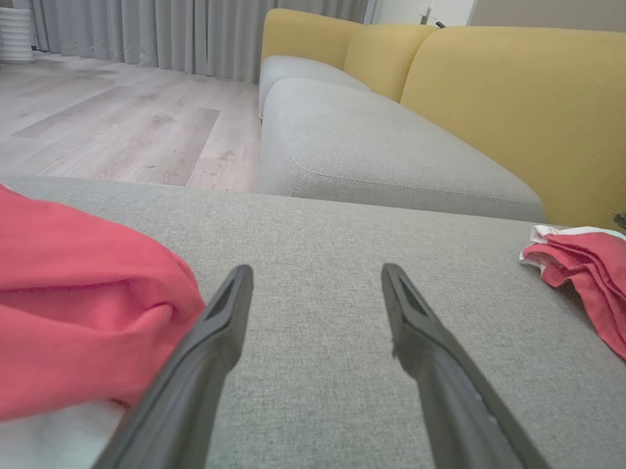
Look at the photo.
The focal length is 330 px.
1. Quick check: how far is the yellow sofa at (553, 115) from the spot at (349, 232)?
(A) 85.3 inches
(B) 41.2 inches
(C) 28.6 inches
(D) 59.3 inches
C
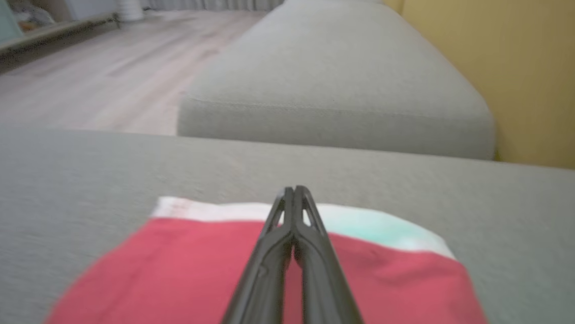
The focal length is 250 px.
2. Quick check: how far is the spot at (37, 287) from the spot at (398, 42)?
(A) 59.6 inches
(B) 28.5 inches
B
